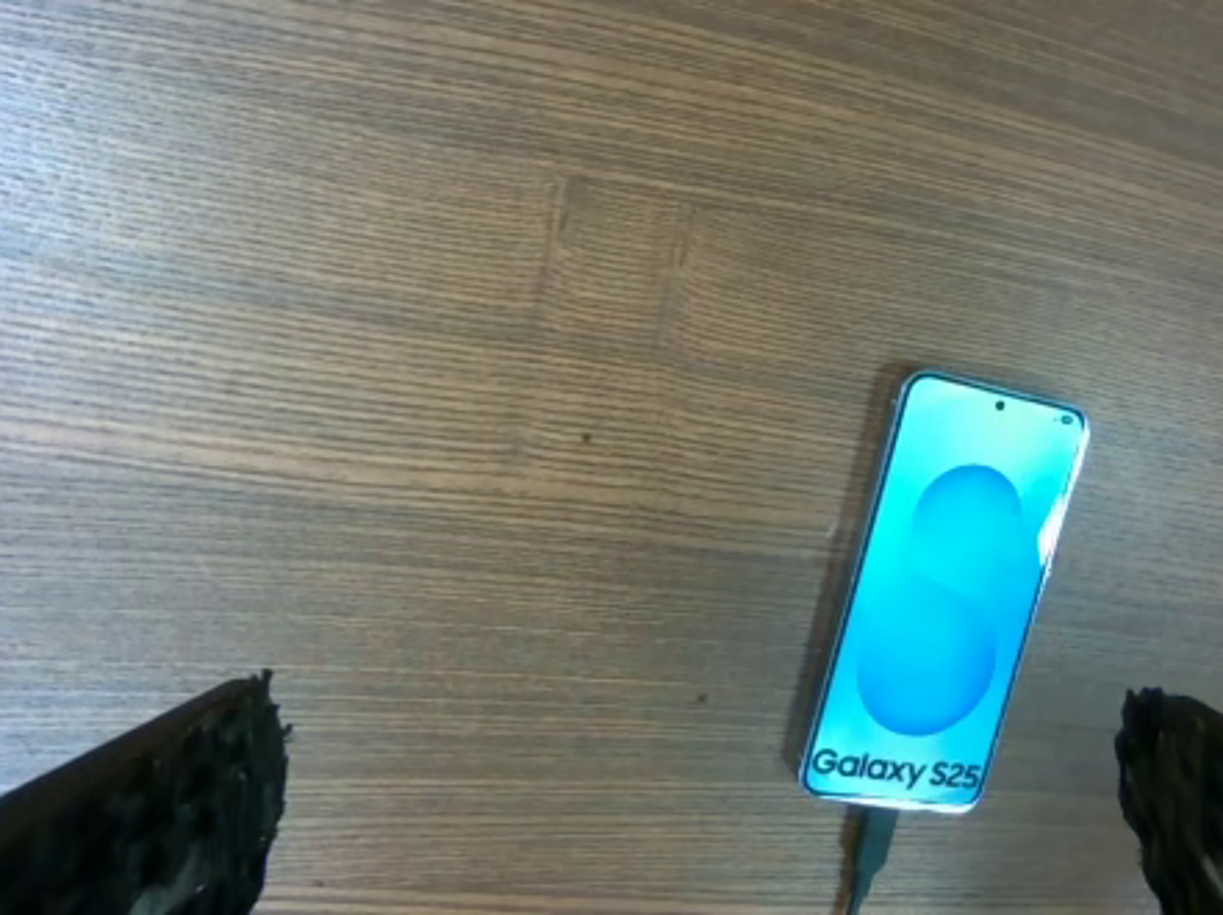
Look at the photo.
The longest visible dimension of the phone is 0.15 m.
